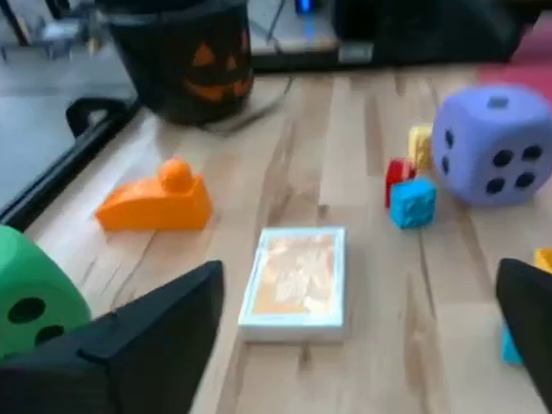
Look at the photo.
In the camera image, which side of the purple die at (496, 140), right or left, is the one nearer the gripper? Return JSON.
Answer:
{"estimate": "left"}
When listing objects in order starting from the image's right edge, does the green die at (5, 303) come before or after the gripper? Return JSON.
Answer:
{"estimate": "after"}
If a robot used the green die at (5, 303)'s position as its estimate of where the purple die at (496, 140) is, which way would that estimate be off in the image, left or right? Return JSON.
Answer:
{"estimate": "left"}
